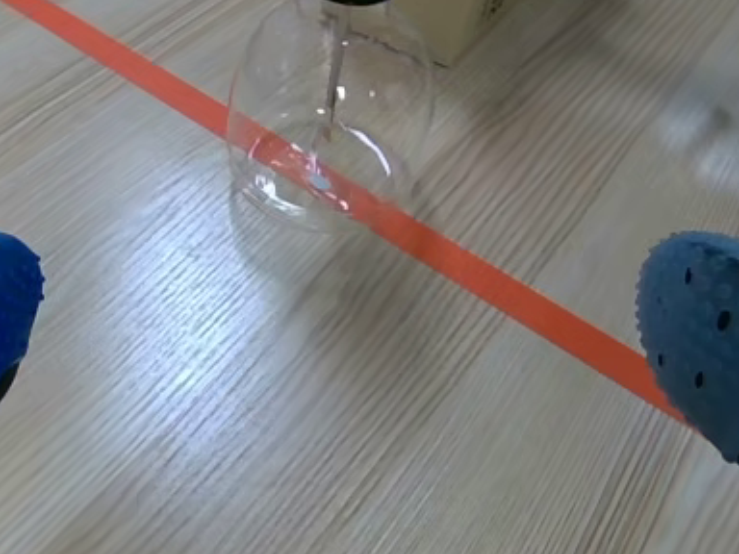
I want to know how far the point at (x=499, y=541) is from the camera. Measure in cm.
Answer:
29.0
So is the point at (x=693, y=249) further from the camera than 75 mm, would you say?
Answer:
Yes
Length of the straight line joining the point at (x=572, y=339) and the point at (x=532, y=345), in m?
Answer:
0.019
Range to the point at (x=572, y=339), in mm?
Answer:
345
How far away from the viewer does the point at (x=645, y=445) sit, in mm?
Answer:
321
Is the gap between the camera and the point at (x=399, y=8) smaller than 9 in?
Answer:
No
